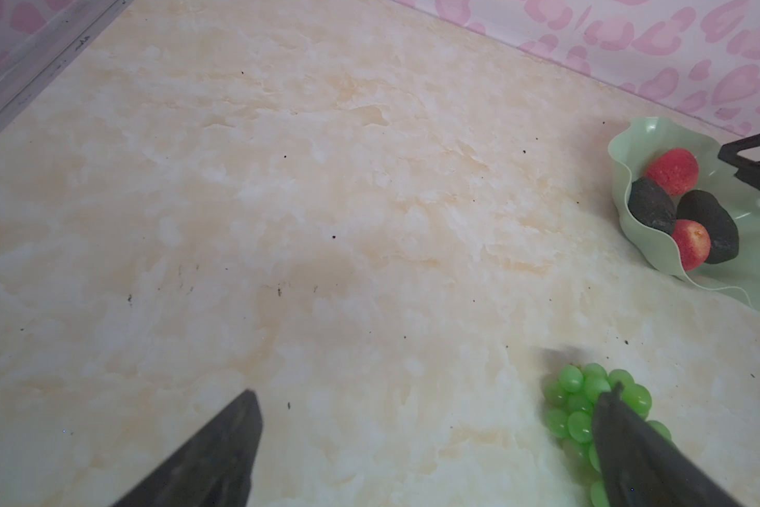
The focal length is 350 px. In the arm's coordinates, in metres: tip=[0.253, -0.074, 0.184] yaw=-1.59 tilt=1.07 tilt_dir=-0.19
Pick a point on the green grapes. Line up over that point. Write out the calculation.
Green grapes: at (580, 402)
Going straight down, the gripper lands at: (341, 439)
Error right in the image: about 0.173 m
Error up in the image: about 0.021 m
Image right, in the arm's axes = (cos(yaw), sin(yaw)) = (cos(-1.59), sin(-1.59)) = (-0.019, -1.000)
Image up, in the arm's axes = (-sin(yaw), cos(yaw)) = (1.000, -0.019)
Move = error right * image right + error up * image up = 0.173 * (-0.019, -1.000) + 0.021 * (1.000, -0.019) = (0.018, -0.173) m
New position = tip + move = (0.253, -0.074) + (0.018, -0.173) = (0.271, -0.247) m
Distance to move = sqrt(0.018^2 + (-0.173)^2) = 0.174 m
Already lined up (within 0.02 m)? 0.174 >= 0.02, so no
